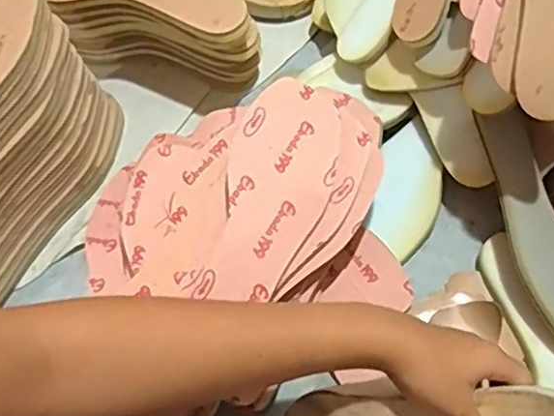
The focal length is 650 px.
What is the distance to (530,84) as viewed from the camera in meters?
0.442

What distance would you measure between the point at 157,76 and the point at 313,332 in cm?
39.8

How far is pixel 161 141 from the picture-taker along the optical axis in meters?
0.576

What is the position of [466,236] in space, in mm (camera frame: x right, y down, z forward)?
(176, 27, 593)

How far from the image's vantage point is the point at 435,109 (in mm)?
569

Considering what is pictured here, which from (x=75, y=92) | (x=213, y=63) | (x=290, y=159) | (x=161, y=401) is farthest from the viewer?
(x=213, y=63)

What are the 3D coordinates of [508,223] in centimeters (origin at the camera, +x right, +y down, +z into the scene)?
(19.0, 1.3, 52.2)

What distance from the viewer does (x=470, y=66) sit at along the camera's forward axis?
0.524 meters

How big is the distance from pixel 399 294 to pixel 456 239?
0.089m

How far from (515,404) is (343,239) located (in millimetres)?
172

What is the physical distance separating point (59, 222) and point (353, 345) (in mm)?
323

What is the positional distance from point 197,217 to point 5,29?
0.199 metres

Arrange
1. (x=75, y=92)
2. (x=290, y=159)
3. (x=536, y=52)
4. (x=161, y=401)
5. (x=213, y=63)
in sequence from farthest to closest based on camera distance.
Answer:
(x=213, y=63) → (x=75, y=92) → (x=290, y=159) → (x=536, y=52) → (x=161, y=401)

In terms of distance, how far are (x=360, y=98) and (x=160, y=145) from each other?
0.629 feet

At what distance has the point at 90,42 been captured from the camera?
650 mm

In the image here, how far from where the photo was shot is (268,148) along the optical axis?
1.648 feet

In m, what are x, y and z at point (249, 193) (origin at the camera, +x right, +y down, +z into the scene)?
(-0.020, -0.011, 0.493)

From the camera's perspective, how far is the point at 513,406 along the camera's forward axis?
420 millimetres

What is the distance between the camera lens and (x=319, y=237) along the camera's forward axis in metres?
0.500

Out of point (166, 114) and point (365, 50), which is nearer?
point (365, 50)

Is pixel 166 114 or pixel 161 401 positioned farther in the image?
pixel 166 114

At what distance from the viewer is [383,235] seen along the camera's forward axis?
586 mm

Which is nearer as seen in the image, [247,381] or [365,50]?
[247,381]
